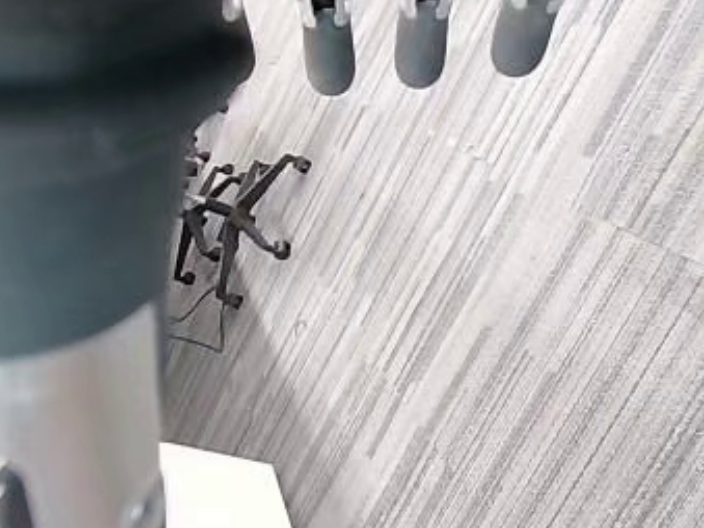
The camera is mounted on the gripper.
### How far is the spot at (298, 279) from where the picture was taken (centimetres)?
165.3 cm

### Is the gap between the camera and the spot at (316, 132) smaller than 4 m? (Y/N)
Y

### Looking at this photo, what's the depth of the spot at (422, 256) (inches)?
52.7 in

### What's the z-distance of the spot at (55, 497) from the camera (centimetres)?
11.2 cm

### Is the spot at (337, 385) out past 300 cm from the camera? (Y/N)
N

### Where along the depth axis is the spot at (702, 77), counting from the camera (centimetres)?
100.8 cm

